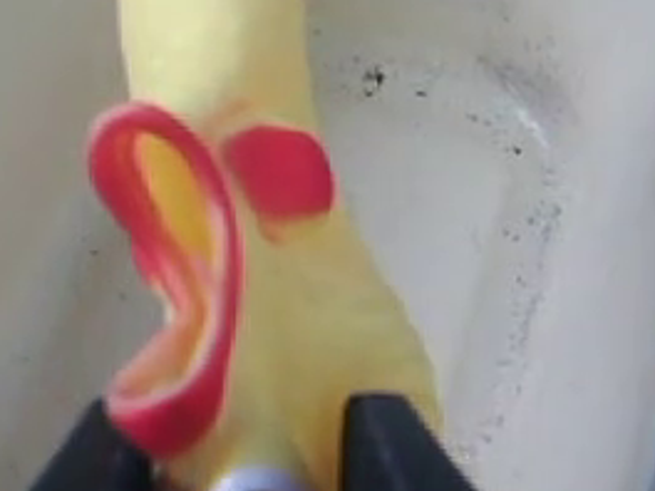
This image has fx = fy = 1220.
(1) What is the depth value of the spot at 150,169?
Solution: Roughly 115 millimeters from the viewpoint.
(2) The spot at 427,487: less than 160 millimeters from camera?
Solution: Yes
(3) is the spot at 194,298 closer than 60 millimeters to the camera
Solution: No
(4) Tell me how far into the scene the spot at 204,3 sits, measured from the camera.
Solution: Depth: 129 millimeters.
